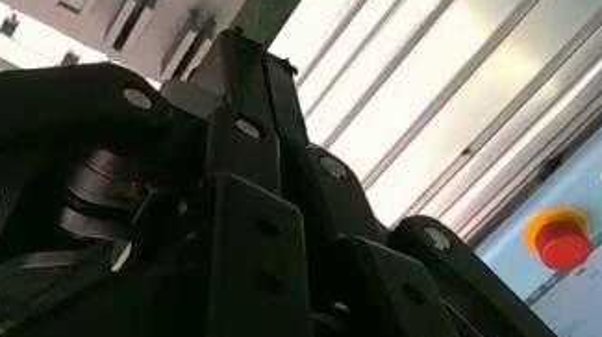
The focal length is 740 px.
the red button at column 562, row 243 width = 1 inch.
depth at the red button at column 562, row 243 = 17 inches.
